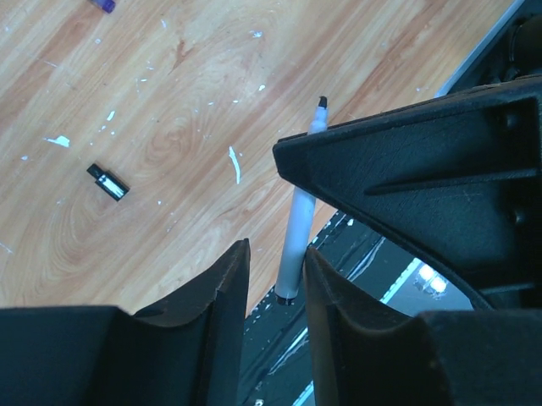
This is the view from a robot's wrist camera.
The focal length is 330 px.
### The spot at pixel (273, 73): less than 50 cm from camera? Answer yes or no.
Yes

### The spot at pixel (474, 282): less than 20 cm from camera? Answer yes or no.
Yes

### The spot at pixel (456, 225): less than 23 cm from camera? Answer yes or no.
Yes

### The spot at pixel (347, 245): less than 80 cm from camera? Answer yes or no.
Yes

